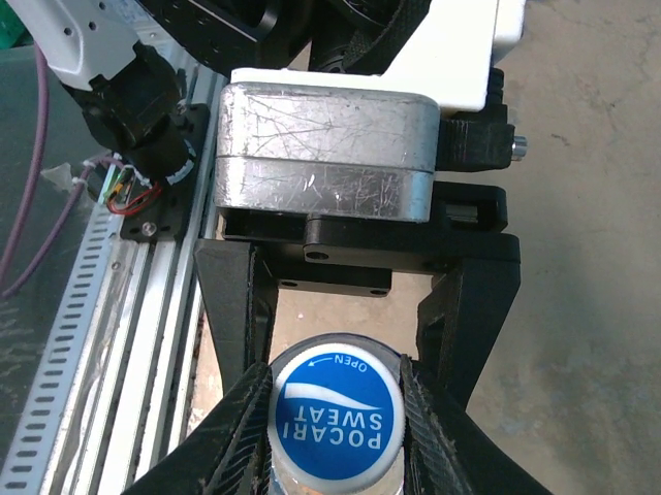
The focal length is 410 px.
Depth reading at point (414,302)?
35.9 cm.
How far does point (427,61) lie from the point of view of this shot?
8.0 cm.
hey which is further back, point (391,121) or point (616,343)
Point (616,343).
